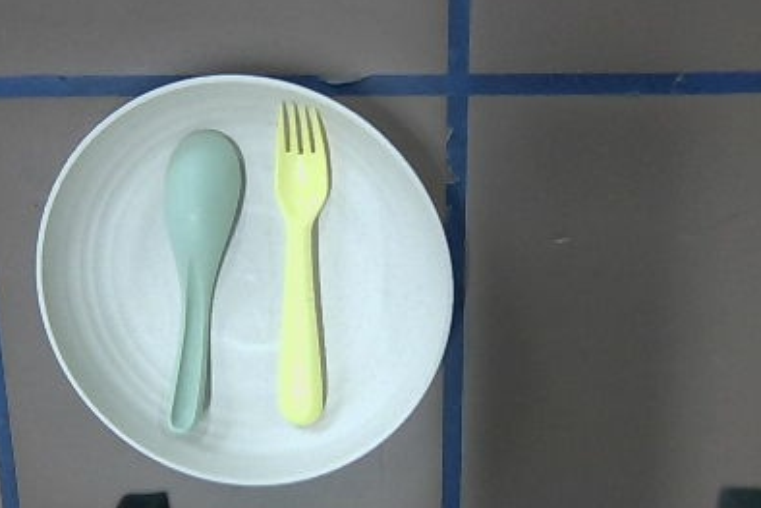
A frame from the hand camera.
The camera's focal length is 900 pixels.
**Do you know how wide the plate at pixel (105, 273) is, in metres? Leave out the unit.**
0.199

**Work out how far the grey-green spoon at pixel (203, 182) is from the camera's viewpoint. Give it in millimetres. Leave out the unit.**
425

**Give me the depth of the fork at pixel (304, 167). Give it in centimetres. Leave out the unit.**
42.4

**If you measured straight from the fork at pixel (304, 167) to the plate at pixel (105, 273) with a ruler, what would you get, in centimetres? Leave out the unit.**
11.6

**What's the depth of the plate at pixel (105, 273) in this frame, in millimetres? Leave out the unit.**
451

